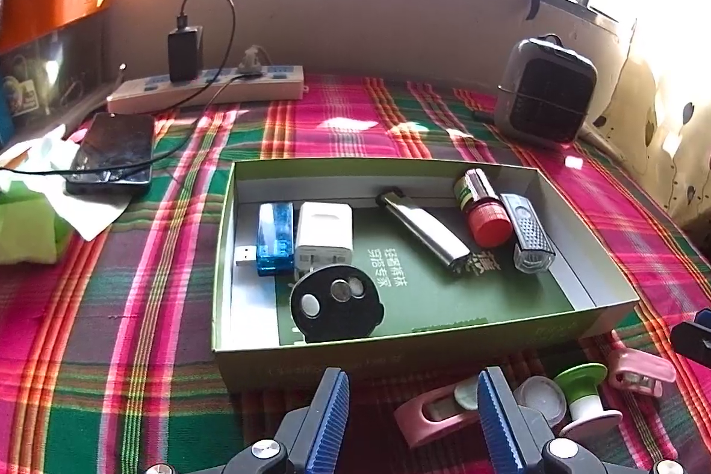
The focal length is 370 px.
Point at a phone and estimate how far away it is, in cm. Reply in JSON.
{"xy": [118, 140], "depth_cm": 24.1}
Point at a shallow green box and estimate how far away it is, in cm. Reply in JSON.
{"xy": [493, 311], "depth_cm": 22.0}
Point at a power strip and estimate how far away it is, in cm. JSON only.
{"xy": [282, 82], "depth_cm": 36.7}
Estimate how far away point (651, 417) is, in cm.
18.7
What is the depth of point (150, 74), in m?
0.42
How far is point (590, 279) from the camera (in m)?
0.25
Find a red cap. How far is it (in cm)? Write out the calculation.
Pixel: (489, 224)
Edges: (480, 204), (499, 245)
Size in pixels = sqrt((499 - 480)^2 + (245 - 204)^2) = 45 px
Actual size: about 3.1 cm
Depth = focal length * actual size / size in pixels = 370 * 3.1 / 45 = 25.5 cm
